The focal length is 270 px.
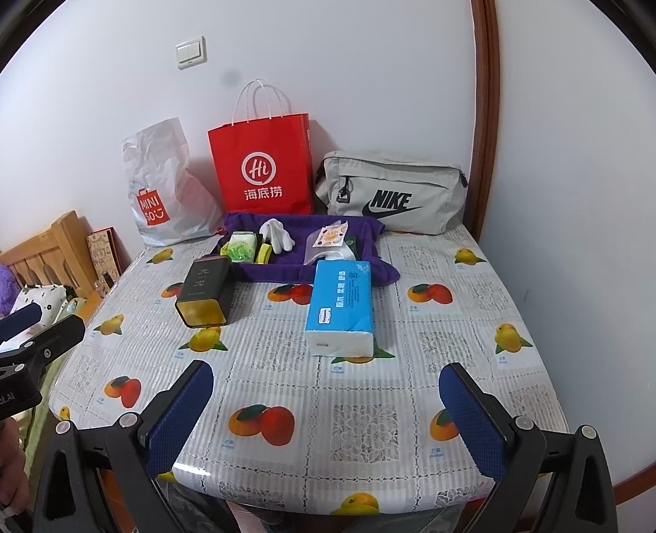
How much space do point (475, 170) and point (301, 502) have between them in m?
0.869

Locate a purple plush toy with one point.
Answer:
[0,286]

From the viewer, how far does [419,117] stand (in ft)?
2.099

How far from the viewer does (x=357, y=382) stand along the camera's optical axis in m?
0.327

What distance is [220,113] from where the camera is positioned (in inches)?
24.46

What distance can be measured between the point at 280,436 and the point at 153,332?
309mm

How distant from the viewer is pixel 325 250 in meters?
0.521

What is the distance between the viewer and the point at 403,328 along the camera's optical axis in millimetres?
401

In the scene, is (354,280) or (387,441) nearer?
(387,441)

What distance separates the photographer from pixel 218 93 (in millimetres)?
588

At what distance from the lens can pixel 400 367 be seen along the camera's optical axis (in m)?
0.340

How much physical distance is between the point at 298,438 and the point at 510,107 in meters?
0.844

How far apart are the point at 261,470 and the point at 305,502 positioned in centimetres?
6.2

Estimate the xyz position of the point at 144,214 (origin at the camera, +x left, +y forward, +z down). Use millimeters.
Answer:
(474, 577, -144)

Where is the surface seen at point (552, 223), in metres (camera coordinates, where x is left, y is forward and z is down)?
(-0.495, 0.439, -0.107)

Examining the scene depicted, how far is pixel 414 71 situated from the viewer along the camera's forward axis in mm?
563

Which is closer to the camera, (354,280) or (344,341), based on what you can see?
(344,341)

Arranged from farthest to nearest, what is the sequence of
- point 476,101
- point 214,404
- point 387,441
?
point 476,101 → point 214,404 → point 387,441
